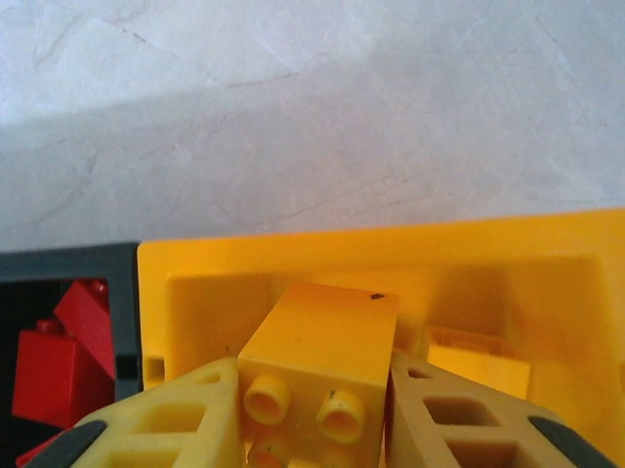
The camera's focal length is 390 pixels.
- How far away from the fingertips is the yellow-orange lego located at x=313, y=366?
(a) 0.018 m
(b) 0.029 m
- a
